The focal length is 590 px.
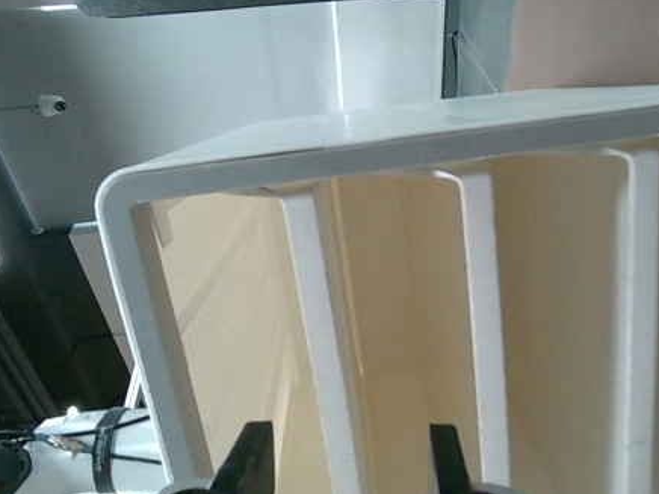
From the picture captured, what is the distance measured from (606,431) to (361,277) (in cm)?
30.5

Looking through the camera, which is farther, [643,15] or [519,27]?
[519,27]

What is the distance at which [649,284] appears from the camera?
22.9 centimetres

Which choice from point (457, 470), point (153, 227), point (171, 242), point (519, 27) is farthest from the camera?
point (519, 27)

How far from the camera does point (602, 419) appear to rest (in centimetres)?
27.1

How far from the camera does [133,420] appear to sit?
0.541 meters

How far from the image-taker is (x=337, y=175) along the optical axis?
8.26 inches

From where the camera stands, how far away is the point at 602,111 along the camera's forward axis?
0.206 m

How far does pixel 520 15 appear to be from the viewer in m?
0.607

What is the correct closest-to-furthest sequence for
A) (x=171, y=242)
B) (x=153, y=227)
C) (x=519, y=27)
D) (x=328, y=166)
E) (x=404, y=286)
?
(x=328, y=166)
(x=153, y=227)
(x=171, y=242)
(x=404, y=286)
(x=519, y=27)

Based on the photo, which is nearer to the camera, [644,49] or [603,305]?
[603,305]

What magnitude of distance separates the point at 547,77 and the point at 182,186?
17.71 inches

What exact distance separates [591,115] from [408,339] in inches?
15.40

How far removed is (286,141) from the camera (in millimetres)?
251

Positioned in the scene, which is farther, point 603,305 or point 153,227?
point 603,305

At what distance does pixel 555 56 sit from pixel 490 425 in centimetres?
40.5

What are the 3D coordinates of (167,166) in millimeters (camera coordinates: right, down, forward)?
(-56, -28, 211)

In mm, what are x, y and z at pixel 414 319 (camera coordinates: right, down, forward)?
(83, 70, 560)

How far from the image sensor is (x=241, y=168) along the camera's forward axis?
8.22 inches

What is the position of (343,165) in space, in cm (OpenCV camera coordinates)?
(0.5, -2.9, 20.8)

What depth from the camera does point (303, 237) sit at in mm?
220

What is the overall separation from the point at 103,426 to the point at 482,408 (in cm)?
40.7
